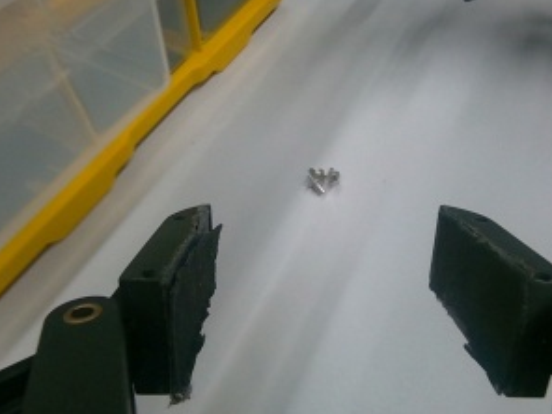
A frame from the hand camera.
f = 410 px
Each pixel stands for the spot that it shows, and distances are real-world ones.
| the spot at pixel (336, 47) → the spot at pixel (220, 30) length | 4.4 inches |
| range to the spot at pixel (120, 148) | 11.3 inches |
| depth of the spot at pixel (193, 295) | 3.4 inches |
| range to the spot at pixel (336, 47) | 15.2 inches |
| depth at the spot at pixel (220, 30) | 14.1 inches |
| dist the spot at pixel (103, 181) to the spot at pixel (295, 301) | 6.1 inches |
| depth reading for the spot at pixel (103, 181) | 11.2 inches |
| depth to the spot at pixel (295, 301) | 9.9 inches |
